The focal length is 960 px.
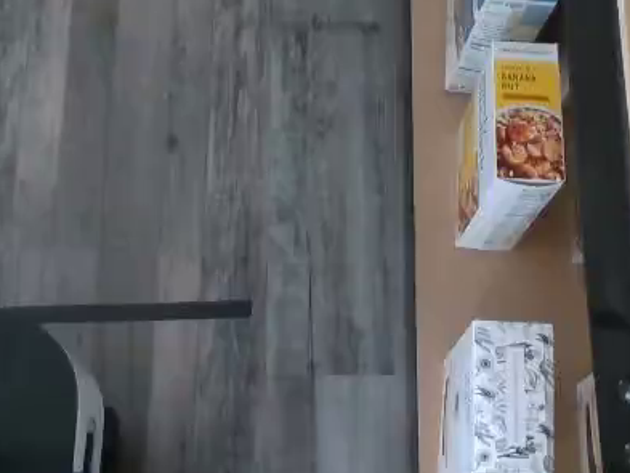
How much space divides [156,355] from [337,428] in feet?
0.659

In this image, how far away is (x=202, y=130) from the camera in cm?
105.4

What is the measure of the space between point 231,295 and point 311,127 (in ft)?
0.665

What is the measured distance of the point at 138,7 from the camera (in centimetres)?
109.1

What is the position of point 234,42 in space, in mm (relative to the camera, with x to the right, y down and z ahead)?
(-90, -217, 1077)

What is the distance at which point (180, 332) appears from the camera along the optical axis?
1.008 m

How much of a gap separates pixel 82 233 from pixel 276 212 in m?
0.208

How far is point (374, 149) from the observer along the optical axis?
1042 millimetres

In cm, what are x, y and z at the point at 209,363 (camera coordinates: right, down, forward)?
(-10.9, 13.0, 100.1)

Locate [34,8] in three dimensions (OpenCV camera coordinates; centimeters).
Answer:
(-31.8, -25.8, 109.5)

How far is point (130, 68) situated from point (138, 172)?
12.2cm

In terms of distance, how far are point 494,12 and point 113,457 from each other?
578 millimetres

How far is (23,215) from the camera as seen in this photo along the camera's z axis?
1043 millimetres

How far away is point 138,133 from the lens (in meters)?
1.056

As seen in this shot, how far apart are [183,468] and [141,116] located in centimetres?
37.7

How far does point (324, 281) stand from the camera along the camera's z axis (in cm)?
101.3

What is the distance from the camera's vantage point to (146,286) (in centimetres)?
102.0

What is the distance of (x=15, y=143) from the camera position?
106.0 cm
